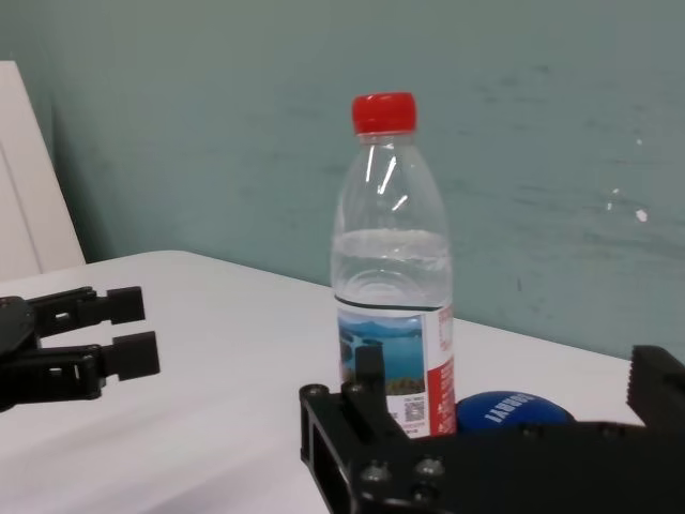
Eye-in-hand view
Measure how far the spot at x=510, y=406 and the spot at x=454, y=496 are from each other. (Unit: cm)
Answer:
31 centimetres
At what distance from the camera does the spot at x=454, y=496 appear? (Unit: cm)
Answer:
10 centimetres
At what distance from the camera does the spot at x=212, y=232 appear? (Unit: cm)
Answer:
97 centimetres
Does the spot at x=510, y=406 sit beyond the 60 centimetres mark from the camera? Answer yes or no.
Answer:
No
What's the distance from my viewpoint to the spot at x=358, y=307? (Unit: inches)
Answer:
13 inches
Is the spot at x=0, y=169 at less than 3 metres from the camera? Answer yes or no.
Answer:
Yes
